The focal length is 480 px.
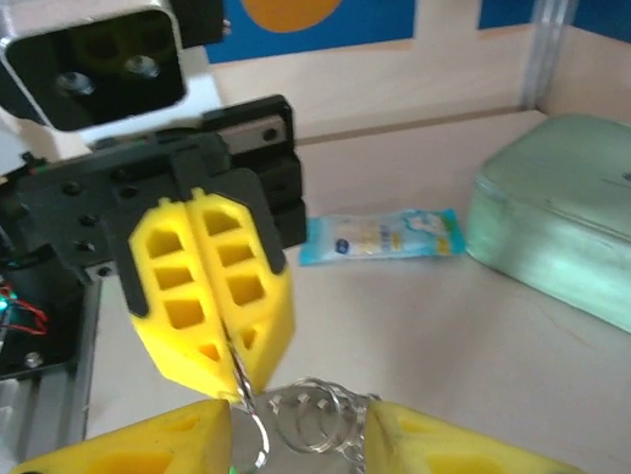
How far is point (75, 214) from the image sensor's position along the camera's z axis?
0.164m

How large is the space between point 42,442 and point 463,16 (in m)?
0.786

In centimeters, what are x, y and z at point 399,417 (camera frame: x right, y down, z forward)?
(1.4, 3.1, 8.2)

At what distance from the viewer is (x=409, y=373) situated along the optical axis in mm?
397

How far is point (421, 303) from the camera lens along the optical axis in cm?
46.3

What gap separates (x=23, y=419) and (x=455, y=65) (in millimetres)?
773

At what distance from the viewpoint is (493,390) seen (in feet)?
1.251

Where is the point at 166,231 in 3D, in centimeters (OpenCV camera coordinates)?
(-4.7, -0.2, 15.0)

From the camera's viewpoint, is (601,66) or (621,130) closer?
(621,130)

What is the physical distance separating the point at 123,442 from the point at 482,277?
46.4 centimetres

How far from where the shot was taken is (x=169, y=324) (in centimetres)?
13.7

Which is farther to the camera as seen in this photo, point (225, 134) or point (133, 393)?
point (133, 393)

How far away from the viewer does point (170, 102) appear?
0.147m

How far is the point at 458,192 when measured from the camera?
625mm

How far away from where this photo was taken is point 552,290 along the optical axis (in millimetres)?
456

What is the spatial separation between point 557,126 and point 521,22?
1.092 ft

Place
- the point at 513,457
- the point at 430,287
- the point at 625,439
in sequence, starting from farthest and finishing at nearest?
1. the point at 430,287
2. the point at 625,439
3. the point at 513,457

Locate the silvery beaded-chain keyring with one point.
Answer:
[319,414]
